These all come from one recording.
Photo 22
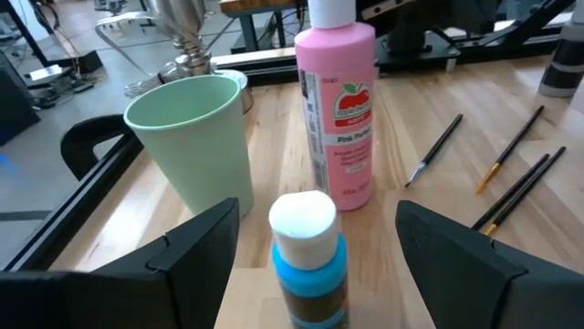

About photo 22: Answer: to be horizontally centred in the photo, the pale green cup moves right.
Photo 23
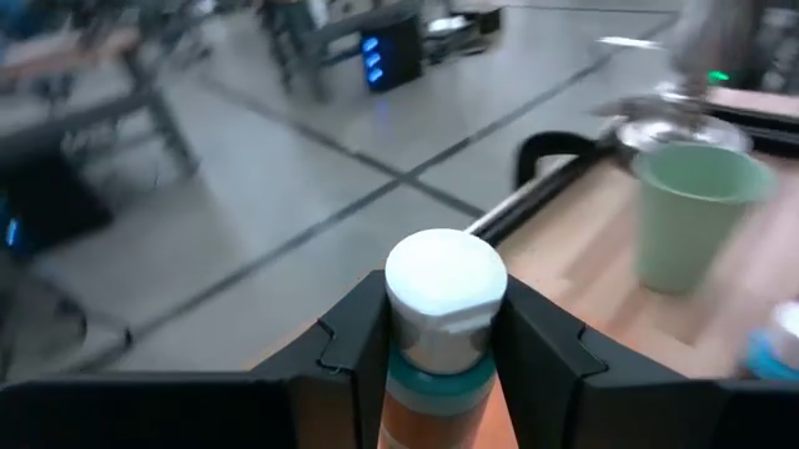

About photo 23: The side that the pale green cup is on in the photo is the right.
